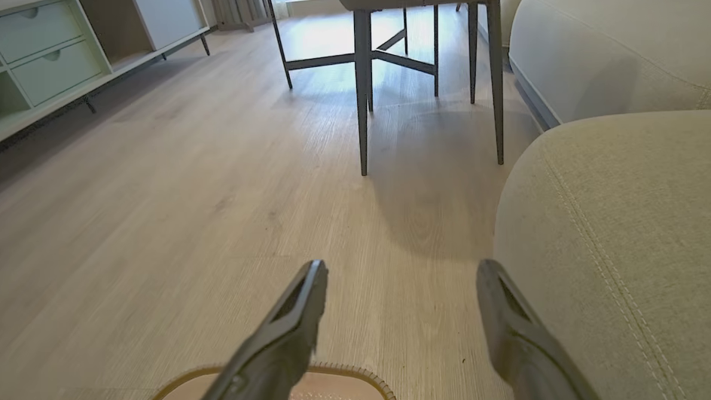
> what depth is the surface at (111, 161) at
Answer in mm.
About 1421 mm
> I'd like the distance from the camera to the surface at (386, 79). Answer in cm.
About 169.8 cm
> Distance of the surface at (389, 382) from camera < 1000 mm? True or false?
True
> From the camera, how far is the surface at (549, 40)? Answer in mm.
About 1014 mm
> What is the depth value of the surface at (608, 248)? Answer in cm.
About 27.0 cm
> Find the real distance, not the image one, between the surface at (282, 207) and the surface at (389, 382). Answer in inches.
About 22.3 in
